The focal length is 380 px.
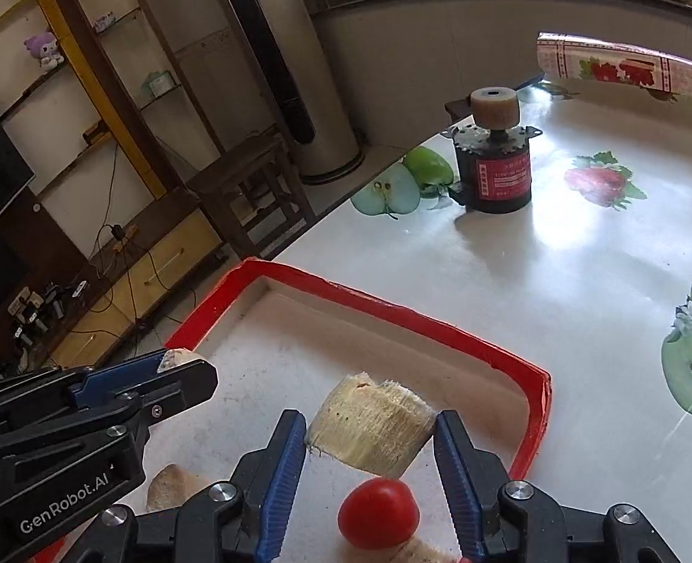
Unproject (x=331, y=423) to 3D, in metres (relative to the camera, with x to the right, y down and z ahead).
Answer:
(-0.005, 0.043, 0.109)

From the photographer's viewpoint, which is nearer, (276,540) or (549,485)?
(276,540)

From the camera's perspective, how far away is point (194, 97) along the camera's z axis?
1.60 meters

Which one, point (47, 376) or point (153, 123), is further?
point (153, 123)

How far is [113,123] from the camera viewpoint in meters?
1.47

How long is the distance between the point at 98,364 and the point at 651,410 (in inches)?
74.48

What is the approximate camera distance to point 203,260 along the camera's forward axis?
1.69 metres

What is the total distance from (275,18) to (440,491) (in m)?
1.85

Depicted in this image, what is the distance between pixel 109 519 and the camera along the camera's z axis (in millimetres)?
59

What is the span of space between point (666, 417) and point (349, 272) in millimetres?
223

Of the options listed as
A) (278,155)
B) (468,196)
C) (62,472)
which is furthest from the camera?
(278,155)

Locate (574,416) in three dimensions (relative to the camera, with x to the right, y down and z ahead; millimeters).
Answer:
(114, 65, 154)

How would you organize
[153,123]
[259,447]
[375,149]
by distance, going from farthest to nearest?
[375,149]
[153,123]
[259,447]

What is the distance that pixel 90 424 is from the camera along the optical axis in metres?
0.09

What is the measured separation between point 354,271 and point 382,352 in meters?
0.08

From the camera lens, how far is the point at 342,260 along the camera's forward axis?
0.904ft

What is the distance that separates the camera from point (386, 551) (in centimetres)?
13.5

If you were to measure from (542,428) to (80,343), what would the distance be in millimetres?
1803

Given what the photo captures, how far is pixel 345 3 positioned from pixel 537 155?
1688 millimetres

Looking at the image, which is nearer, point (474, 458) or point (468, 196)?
point (474, 458)

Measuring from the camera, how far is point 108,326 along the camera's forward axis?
1.46 meters

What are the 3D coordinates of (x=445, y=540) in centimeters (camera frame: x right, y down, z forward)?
(4.3, 11.2, 13.3)

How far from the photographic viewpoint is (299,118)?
1761mm
